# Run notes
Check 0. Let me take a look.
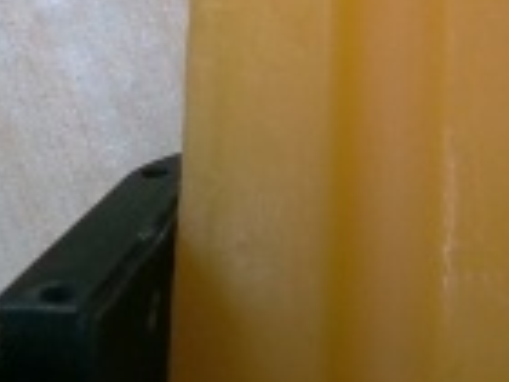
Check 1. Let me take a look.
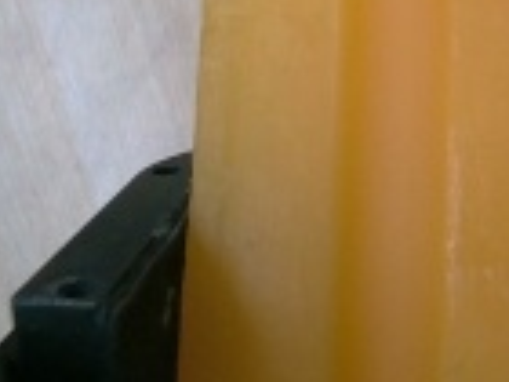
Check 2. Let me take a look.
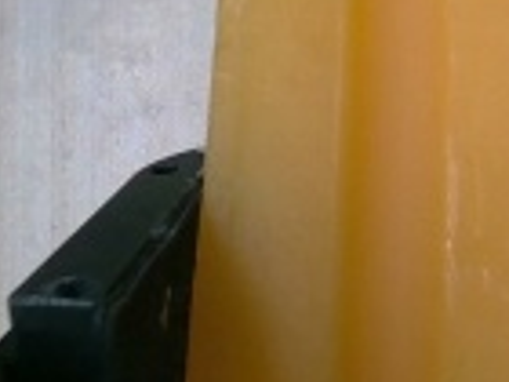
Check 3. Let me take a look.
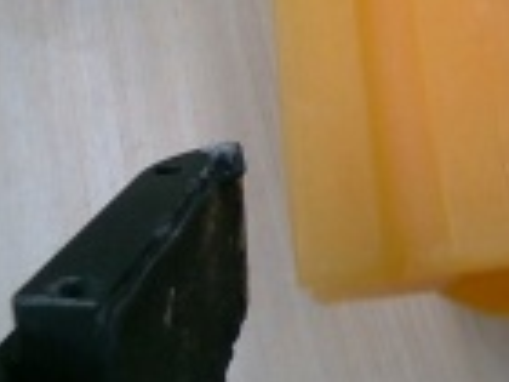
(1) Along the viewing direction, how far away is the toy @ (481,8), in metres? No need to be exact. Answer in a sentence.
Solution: The toy @ (481,8) has a depth from the camera of 0.14 m.
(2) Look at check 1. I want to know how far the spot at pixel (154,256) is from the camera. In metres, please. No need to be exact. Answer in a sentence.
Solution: The camera sees the spot at pixel (154,256) at a depth of 0.08 m.
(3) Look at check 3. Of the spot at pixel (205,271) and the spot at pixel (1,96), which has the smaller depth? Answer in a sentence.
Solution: Depth-wise, of the spot at pixel (205,271) and the spot at pixel (1,96), the nearer is the spot at pixel (205,271).
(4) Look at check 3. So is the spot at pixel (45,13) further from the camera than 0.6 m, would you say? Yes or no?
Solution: no
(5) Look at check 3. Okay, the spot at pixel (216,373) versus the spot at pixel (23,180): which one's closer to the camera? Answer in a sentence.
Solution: Of the spot at pixel (216,373) and the spot at pixel (23,180), the one in front from the camera's view is the spot at pixel (216,373).
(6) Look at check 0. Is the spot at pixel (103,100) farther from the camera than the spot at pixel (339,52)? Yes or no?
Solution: yes
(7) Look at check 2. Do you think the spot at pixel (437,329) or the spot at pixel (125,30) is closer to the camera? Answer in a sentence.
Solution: Weighing the spot at pixel (437,329) against the spot at pixel (125,30) for camera distance, the nearer is the spot at pixel (437,329).
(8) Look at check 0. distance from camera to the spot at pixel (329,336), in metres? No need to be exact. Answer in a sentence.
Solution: Relative to the camera, the spot at pixel (329,336) sits at a depth of 0.08 m.
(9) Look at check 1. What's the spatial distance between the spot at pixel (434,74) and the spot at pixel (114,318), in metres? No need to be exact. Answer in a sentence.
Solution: As the crow flies, the spot at pixel (434,74) to the spot at pixel (114,318) is 0.04 m.
